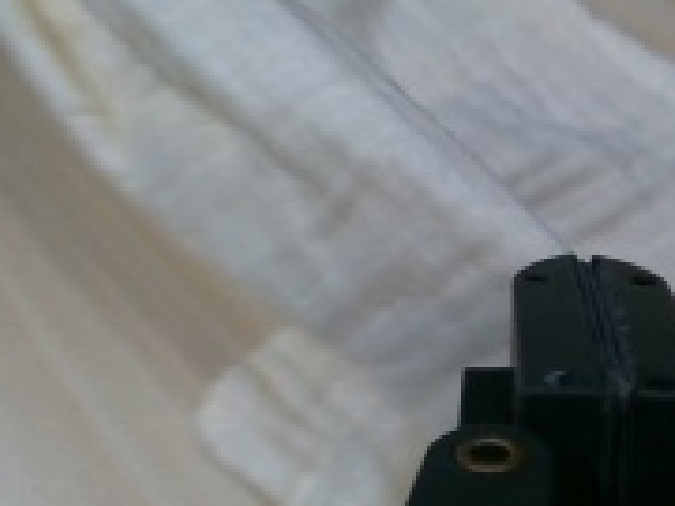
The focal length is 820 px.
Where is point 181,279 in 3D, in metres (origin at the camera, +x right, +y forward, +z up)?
(-0.033, 0.191, -0.006)

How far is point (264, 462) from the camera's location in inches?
6.44

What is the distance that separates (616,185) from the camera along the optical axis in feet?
0.60

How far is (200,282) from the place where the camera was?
190 millimetres

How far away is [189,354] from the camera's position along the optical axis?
18.0 centimetres

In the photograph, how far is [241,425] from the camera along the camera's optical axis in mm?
169

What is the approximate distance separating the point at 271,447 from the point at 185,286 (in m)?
0.04

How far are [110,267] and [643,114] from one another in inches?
5.15

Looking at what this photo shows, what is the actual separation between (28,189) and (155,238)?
3.8cm

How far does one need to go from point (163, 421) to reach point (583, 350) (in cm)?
11.3

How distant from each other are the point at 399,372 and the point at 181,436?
45 mm

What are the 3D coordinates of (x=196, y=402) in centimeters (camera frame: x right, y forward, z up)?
(-2.7, 17.4, -3.0)

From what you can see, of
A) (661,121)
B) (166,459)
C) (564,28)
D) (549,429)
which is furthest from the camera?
(564,28)

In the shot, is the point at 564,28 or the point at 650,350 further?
the point at 564,28

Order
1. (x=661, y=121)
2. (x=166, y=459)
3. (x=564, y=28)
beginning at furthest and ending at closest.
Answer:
(x=564, y=28) → (x=661, y=121) → (x=166, y=459)

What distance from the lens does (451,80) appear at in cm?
21.1

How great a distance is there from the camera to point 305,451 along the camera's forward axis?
163 millimetres

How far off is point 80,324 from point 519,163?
10.4cm

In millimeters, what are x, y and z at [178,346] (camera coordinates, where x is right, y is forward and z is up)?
(-32, 182, -20)

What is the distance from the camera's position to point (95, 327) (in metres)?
0.19

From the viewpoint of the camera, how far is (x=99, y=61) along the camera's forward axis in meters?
0.17

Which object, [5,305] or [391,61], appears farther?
[391,61]
